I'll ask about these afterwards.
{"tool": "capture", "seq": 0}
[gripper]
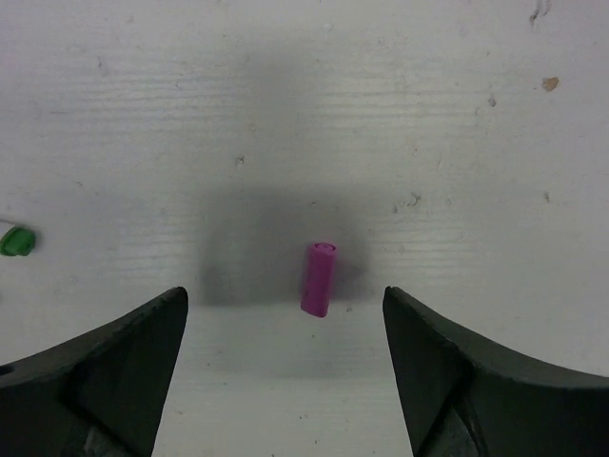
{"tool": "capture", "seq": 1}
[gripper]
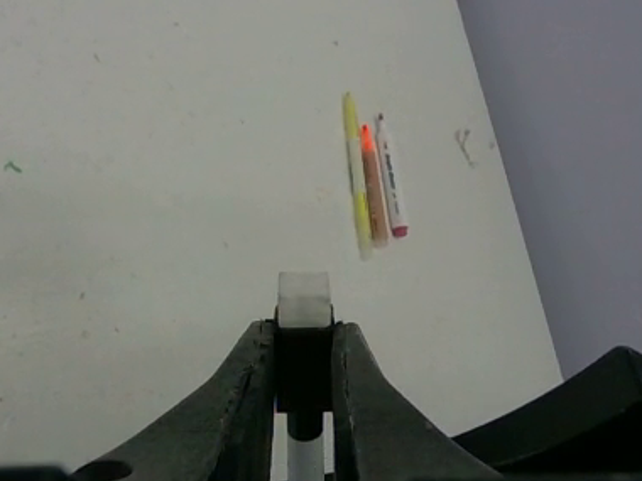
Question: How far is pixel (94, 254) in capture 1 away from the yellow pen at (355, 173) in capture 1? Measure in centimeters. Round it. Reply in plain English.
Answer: Roughly 25 cm in a straight line.

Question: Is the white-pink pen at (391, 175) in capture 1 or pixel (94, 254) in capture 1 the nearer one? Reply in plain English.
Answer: Pixel (94, 254) in capture 1 is the nearer one.

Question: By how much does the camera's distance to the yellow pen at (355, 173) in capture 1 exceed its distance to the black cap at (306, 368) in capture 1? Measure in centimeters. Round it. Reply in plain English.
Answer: Around 39 cm deeper.

